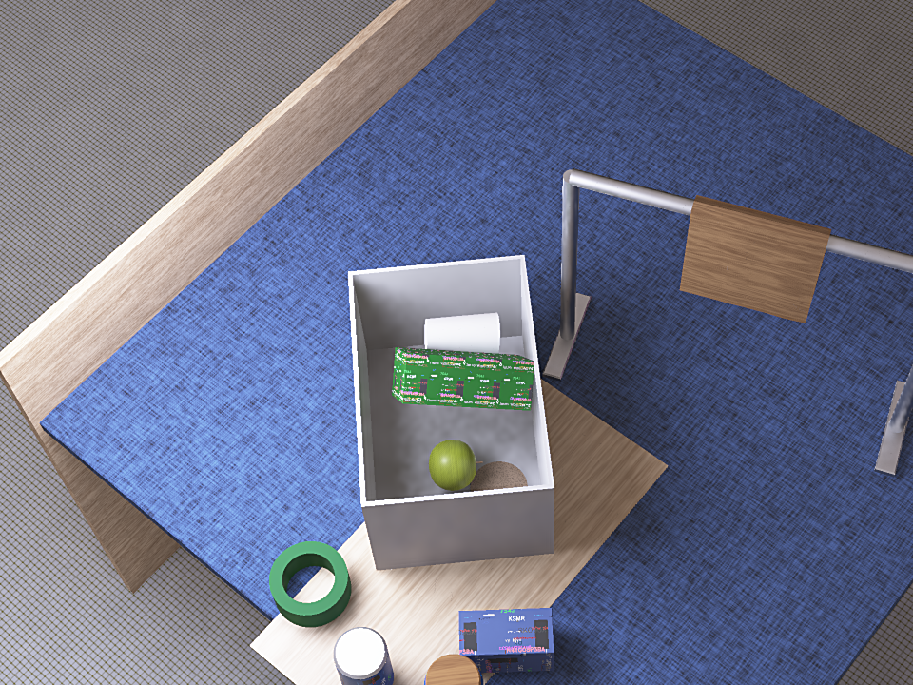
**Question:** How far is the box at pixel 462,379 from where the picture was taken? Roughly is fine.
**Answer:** Around 2.2 meters.

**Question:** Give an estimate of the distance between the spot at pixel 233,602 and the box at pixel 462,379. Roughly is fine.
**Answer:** Around 1.0 meters.

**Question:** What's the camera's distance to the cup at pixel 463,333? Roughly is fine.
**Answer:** Around 2.3 meters.

